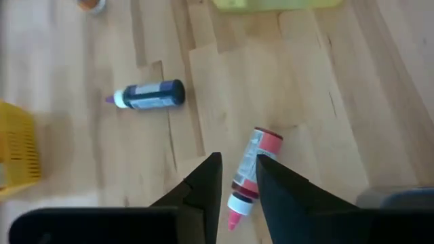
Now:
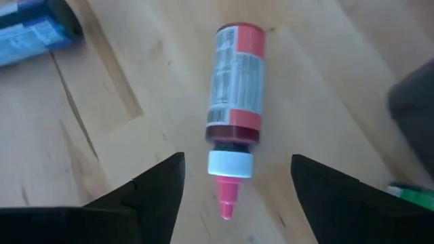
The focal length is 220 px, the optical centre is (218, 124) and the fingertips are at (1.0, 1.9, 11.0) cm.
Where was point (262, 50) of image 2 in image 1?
[277, 149]
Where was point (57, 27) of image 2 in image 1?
[173, 100]
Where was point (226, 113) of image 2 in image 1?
[243, 180]
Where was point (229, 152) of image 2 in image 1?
[239, 200]
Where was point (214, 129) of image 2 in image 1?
[235, 185]
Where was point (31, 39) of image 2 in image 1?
[160, 103]
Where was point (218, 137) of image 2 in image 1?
[235, 190]
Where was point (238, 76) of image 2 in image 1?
[255, 162]
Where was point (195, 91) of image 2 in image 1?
[236, 152]
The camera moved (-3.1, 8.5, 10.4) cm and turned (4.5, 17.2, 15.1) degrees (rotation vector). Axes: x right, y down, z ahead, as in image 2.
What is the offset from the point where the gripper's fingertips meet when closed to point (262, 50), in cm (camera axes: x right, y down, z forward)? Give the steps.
In image 1: (277, 149)
Lens distortion: small
Corrected for the turn = (277, 149) rotated by (-4.5, -17.2, -15.1) degrees = (217, 158)
Disparity in y = 158 - 50 = 108 px
Pixels from centre = 158 - 124 = 34 px
Depth = (focal length * move down - pixels from centre * move ahead) / disparity = (220 * 8.5 - 34 * 10.4) / 108 = (1870 - 353.6) / 108 = 1516.4 / 108 = 14.0 cm
Right of the camera = (x - centre x) * depth / focal length = (262 - 218) * 14.0 / 220 = 2.8 cm
Down from the camera = (y - centre y) * depth / focal length = (50 - 124) * 14.0 / 220 = -4.7 cm
From the fingertips = (right, down, depth) - fingertips = (2.8, -4.7, 14.0) - (1.0, 1.9, 11.0) = (1.8, -6.6, 3.0) cm
Between the fingers? no
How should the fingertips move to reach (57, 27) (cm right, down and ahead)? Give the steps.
In image 1: (173, 100)
Lens distortion: small
Corrected for the turn = (173, 100) rotated by (-4.5, -17.2, -15.1) degrees = (95, 139)
Disparity in y = 139 - 27 = 112 px
Pixels from centre = 139 - 124 = 15 px
Depth = (focal length * move down - pixels from centre * move ahead) / disparity = (220 * 8.5 - 15 * 10.4) / 112 = (1870 - 156) / 112 = 1714 / 112 = 15.3 cm
Right of the camera ≈ -11.4 cm
Down from the camera ≈ -6.8 cm
From the fingertips = (right, down, depth) - fingertips = (-11.4, -6.8, 15.3) - (1.0, 1.9, 11.0) = (-12.4, -8.7, 4.3) cm
Between the fingers? no
